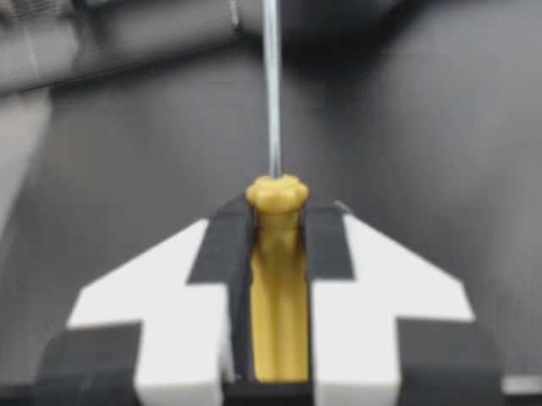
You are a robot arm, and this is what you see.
Determine whether point [91, 129] is located at a distance greater than 1 metre from the camera. Answer yes or no.

no

How do point [46, 46] and point [103, 197] compare, which is closer to the camera? Answer in a sentence.

Point [103, 197] is nearer the lens.

distance from camera to point [235, 54]? A rough figure will do. Tell me briefly.

Roughly 0.59 metres from the viewpoint.

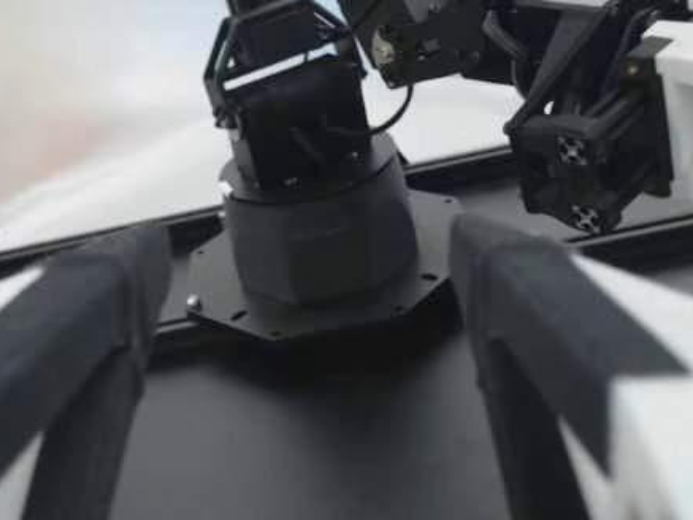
Determine whether point [119, 10] is located at a distance greater than 2 metres from the camera. Answer yes or no.

no

How do point [409, 298] and point [178, 99] compare, which is closer to the camera? Answer in a sentence.

Point [409, 298] is nearer the lens.

distance from camera to point [206, 308]? A rough figure will do. Tell me briefly.

Roughly 0.70 metres from the viewpoint.

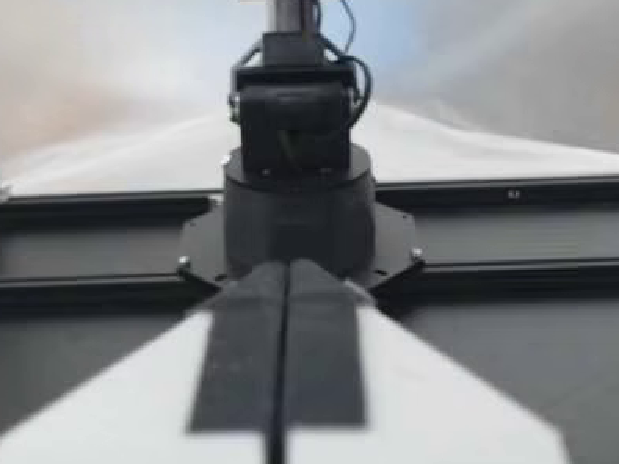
Determine whether point [594, 155] is located at a distance greater than 0.54 metres from the camera. Answer yes or no.

yes

How do point [474, 24] and point [292, 141] compare, which is closer to the camera? Answer in a sentence.

Point [292, 141] is nearer the lens.

distance from camera to point [66, 85]? A rough figure will do. Tell me briefly.

Roughly 0.99 metres from the viewpoint.

